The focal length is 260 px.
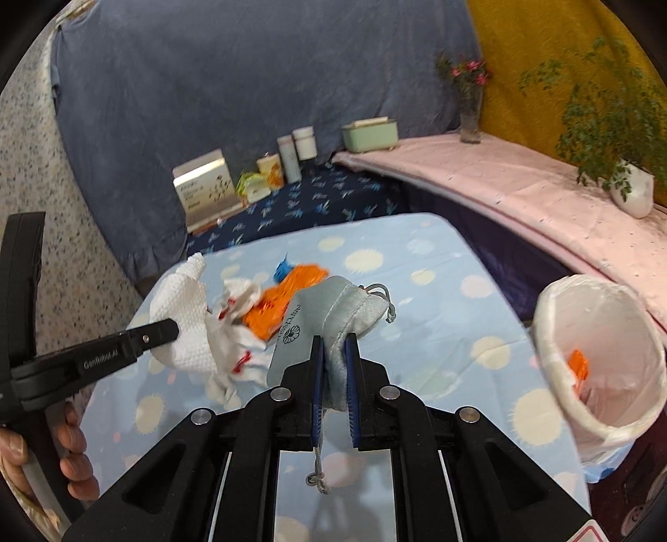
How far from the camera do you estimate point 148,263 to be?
0.814m

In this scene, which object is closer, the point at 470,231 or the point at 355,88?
the point at 470,231

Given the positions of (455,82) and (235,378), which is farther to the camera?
(455,82)

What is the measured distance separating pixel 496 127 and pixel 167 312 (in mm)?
1346

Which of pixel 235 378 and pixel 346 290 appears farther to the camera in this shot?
pixel 235 378

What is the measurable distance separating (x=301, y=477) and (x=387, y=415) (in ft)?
0.584

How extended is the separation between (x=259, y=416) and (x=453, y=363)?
233 mm

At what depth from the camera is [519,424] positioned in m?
0.165

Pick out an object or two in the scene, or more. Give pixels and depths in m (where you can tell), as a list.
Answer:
- white bag (600, 359)
- orange wrapper (288, 292)
- grey drawstring pouch (338, 309): 0.128 m

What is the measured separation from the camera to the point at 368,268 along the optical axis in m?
0.394

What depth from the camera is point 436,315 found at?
0.296 metres

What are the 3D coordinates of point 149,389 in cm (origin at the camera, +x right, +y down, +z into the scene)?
(-26.8, 15.7, 27.6)

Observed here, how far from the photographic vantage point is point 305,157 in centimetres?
94.6

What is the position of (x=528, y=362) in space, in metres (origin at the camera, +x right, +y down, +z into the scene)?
(0.206, 0.088, 0.209)

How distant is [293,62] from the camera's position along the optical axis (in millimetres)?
697

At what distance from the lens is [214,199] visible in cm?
86.3

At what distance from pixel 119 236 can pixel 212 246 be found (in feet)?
1.530

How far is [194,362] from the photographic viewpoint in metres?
0.182
